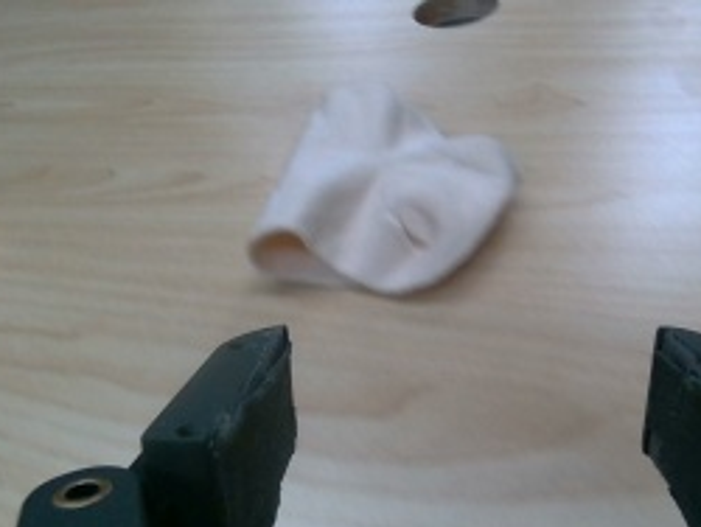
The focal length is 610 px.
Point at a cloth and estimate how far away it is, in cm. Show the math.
Location: (391, 194)
Edges: (289, 160), (472, 252)
Size in pixels = √((472 − 289)² + (252 − 160)²) = 205 px
True size ≈ 7.7 cm
Depth = focal length × true size ÷ size in pixels = 610 × 7.7 ÷ 205 = 22.9 cm
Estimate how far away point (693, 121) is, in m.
0.250
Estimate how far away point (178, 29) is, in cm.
39.5
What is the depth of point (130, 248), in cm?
25.4
